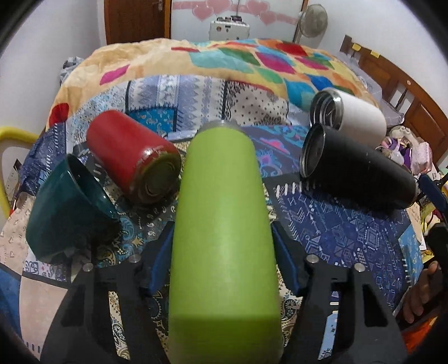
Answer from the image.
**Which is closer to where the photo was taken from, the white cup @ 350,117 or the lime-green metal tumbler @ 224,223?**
The lime-green metal tumbler

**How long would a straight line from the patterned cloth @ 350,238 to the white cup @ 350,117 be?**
Roughly 15.0 cm

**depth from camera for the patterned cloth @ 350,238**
Roughly 14.1 cm

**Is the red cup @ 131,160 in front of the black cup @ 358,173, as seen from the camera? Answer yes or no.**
Yes

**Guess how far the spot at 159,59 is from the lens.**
Roughly 34.1 cm

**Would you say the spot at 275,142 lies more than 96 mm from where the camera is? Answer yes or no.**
Yes

